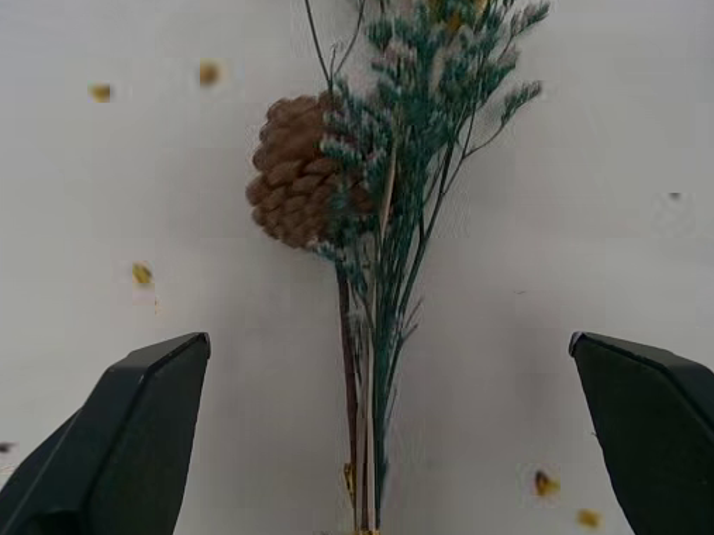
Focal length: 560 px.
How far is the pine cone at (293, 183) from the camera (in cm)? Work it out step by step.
Real size: about 3.7 cm
Endpoints: (283, 240), (310, 98)
Size in the image = sqrt((310 - 283)^2 + (240 - 98)^2) = 145 px
Distance = focal length * real size / size in the image = 560 * 3.7 / 145 = 14.3 cm
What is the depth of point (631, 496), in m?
0.086
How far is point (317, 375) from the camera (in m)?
0.149
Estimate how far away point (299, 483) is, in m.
0.137
